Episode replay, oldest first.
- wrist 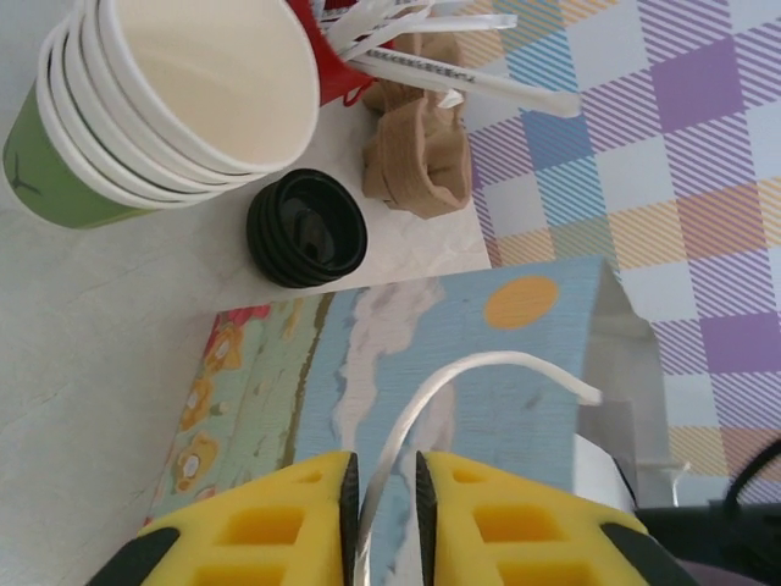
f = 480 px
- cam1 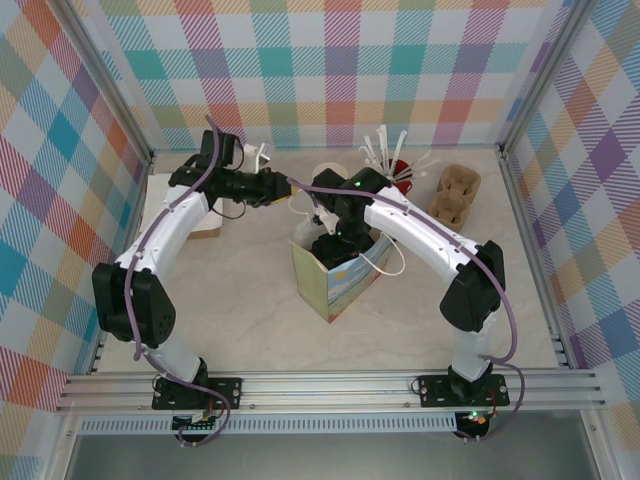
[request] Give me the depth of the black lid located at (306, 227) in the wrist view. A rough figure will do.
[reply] About 38 cm
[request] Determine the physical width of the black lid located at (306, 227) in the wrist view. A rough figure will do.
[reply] About 10 cm
